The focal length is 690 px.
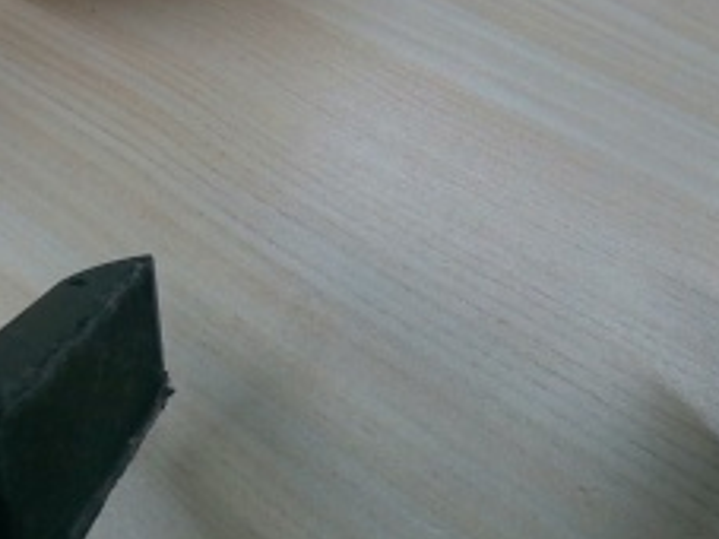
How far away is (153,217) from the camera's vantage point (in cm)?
12.8

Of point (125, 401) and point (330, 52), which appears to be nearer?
point (125, 401)

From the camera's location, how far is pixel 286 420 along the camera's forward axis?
108 mm

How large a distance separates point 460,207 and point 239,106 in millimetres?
51

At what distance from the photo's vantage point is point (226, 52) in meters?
0.148

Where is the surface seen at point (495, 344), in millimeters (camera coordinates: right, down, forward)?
(22, 12, 112)

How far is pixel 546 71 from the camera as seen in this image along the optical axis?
14.1 cm

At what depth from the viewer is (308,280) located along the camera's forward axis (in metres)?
0.120

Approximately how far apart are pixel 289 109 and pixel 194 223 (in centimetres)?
3.1

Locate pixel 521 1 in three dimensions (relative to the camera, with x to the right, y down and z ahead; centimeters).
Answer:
(3.6, -6.0, 15.1)

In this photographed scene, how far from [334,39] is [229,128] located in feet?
0.104

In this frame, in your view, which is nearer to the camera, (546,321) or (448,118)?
(546,321)

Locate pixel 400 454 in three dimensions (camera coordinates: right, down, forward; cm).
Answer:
(0.6, 2.8, 10.5)

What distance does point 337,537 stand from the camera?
0.100 m

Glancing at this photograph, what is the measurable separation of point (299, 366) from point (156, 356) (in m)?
0.030

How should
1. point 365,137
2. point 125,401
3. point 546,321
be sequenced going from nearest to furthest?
1. point 125,401
2. point 546,321
3. point 365,137

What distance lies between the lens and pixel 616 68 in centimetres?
14.0

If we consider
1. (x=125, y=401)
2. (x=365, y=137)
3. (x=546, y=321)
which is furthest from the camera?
(x=365, y=137)

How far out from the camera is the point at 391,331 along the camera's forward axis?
0.376 ft

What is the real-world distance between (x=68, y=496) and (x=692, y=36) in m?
0.144

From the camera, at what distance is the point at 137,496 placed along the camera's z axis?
10.4 centimetres

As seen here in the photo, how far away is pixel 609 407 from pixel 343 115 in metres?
0.074
